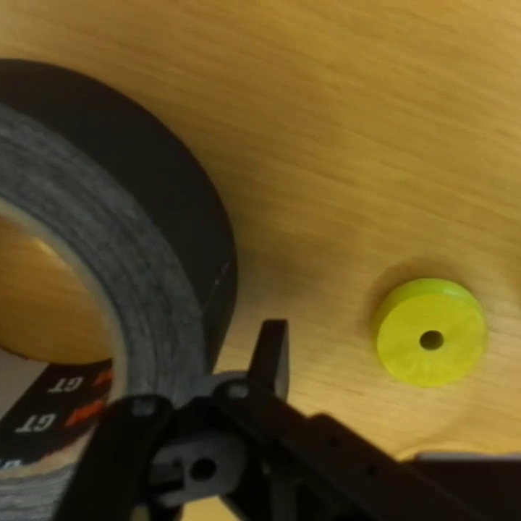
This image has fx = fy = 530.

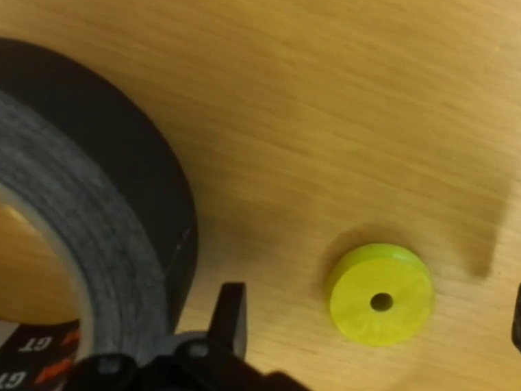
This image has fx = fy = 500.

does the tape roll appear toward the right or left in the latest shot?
left
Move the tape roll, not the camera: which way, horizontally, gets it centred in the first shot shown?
right
